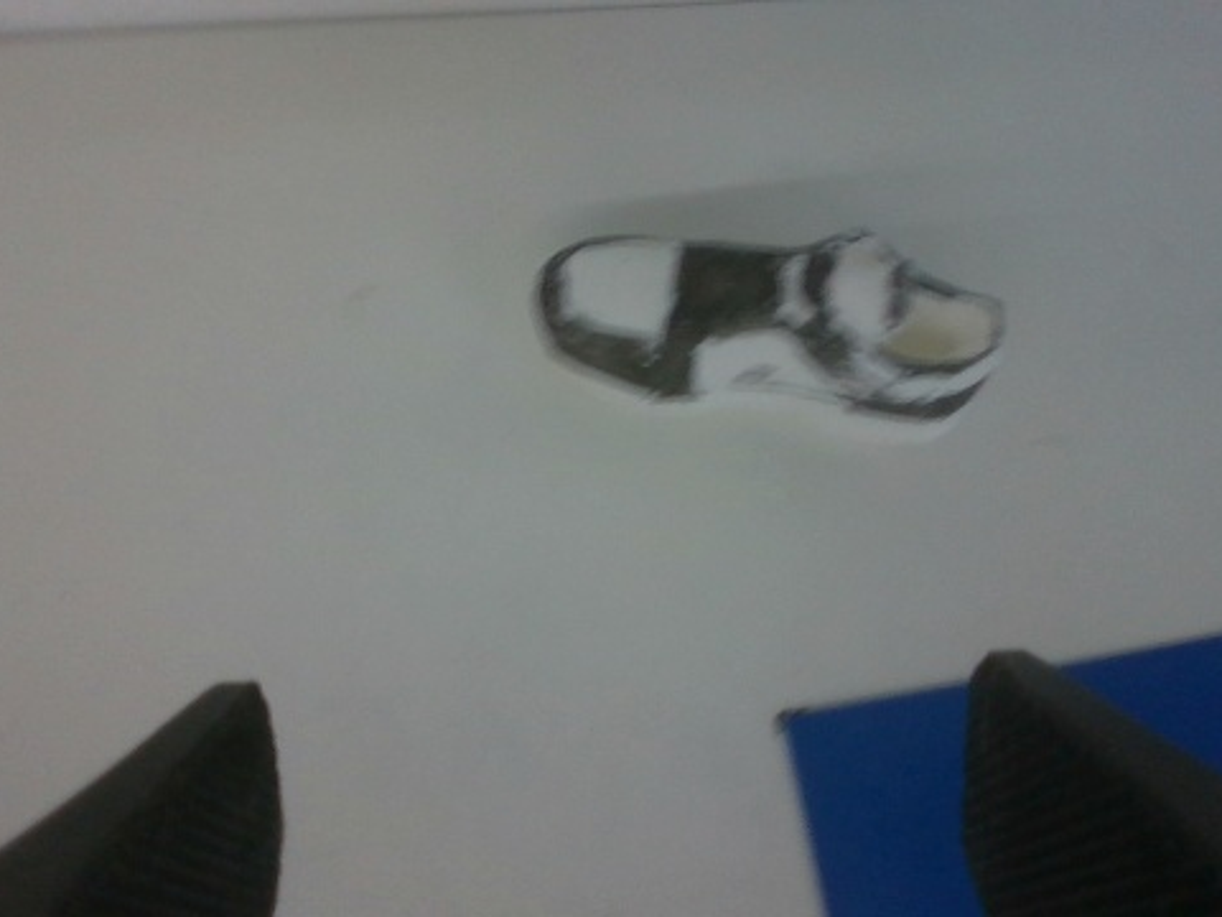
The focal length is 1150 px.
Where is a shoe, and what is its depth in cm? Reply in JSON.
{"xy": [772, 324], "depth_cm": 38.6}
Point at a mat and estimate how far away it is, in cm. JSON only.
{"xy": [884, 806], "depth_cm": 39.1}
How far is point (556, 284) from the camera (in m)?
0.407
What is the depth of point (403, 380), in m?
0.418
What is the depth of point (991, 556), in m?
0.432
